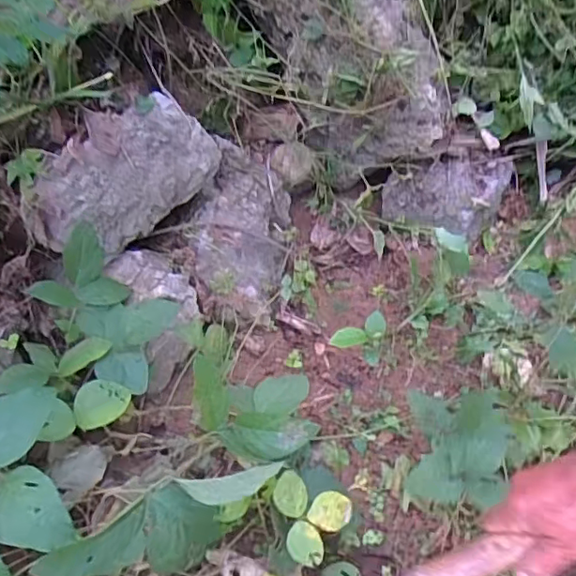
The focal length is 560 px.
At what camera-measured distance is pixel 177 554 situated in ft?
2.001

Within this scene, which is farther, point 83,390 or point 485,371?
point 485,371

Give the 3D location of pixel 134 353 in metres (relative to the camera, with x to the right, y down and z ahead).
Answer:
(-0.223, 0.095, 0.816)

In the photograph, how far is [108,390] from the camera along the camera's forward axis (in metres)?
0.773

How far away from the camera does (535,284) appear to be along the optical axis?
3.355 feet

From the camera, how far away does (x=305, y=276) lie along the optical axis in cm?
101.5

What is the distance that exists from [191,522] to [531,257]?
775 mm

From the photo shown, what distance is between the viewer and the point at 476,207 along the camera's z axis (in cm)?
105.6

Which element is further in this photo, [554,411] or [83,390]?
[554,411]

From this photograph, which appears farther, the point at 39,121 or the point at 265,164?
the point at 265,164

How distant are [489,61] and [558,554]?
932 mm

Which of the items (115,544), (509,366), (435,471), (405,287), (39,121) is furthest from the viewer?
(405,287)

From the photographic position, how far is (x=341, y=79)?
0.943 meters

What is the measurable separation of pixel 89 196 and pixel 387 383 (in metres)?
0.546

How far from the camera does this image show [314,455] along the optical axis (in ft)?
2.549

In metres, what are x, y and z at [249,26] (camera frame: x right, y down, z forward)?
(-0.066, -0.440, 0.947)

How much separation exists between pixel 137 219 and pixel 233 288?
0.639 ft

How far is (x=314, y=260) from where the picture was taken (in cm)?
105.1

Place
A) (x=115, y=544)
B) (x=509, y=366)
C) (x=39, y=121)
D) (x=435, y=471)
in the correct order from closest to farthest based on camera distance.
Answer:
(x=115, y=544), (x=435, y=471), (x=509, y=366), (x=39, y=121)

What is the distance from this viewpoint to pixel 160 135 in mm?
882

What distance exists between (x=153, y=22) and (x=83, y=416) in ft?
2.205

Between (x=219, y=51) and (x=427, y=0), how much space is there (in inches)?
17.98

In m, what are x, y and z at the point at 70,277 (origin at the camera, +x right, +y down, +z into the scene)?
(-0.341, -0.017, 0.884)
